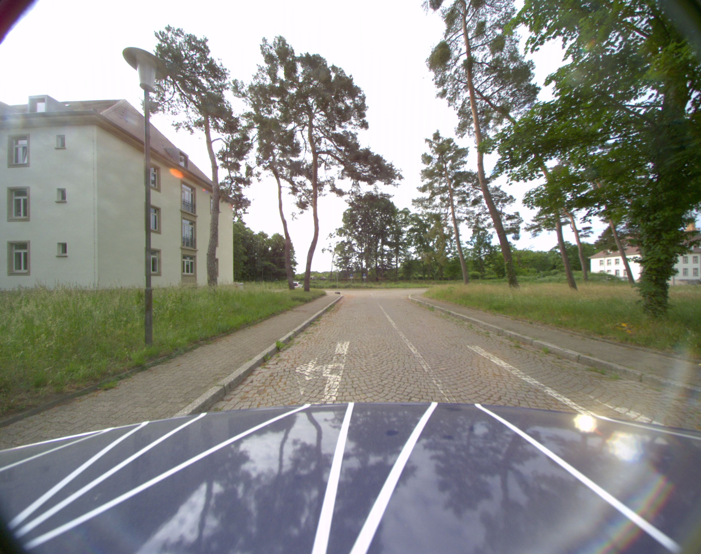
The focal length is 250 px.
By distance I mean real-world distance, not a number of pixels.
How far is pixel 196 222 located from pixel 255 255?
49.9 metres

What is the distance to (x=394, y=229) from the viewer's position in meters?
75.3

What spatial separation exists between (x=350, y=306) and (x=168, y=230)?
18.0m

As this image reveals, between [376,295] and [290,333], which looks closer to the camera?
[290,333]

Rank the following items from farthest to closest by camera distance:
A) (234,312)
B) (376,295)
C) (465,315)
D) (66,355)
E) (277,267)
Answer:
(277,267) → (376,295) → (465,315) → (234,312) → (66,355)

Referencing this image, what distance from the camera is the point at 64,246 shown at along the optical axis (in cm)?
1625

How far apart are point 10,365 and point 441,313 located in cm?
1292

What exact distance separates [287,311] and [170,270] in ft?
54.0

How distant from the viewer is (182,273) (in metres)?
23.3

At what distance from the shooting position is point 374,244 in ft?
248

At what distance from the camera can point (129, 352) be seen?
443 cm

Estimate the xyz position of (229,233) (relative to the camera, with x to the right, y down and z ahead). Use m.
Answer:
(-15.62, -5.89, 31.32)

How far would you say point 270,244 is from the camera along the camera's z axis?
76.9 metres

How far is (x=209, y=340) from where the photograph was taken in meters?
5.90

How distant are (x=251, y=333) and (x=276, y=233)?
250 ft

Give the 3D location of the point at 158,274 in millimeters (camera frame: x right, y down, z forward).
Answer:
(-16143, -462, 20517)

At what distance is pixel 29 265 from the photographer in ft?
56.9

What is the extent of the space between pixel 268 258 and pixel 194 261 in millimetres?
49341

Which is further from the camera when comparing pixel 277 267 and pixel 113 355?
pixel 277 267

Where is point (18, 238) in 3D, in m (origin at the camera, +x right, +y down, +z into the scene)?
(-21.61, -2.69, 15.96)

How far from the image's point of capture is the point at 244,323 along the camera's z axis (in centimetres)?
772

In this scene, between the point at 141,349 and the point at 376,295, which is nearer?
the point at 141,349

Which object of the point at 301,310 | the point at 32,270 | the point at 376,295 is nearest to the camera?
the point at 301,310
